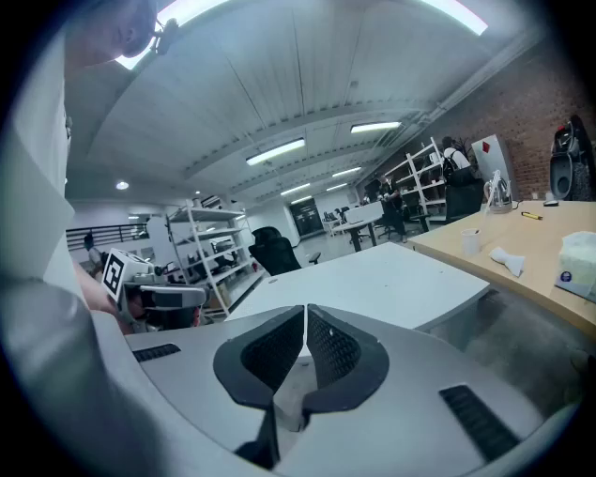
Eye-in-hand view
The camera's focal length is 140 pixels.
> how far away is the spot at pixel [287, 118] from the camera in this shot
Use centimeters. Return JSON.
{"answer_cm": 209}
> Please tell me whether the spot at pixel [325, 114] or the spot at pixel [188, 313] is farther from the camera. Return JSON.
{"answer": "spot at pixel [325, 114]"}
> Relative to the camera, is the spot at pixel [308, 148] farther off than the spot at pixel [287, 130]? Return JSON.
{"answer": true}
> Which is closest to the camera between the spot at pixel [232, 244] and the spot at pixel [258, 190]? Return JSON.
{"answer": "spot at pixel [232, 244]"}
> If you stretched a string from the spot at pixel [308, 148] straight to the spot at pixel [258, 190], how long would it be in centimeters? Return JSON.
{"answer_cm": 227}
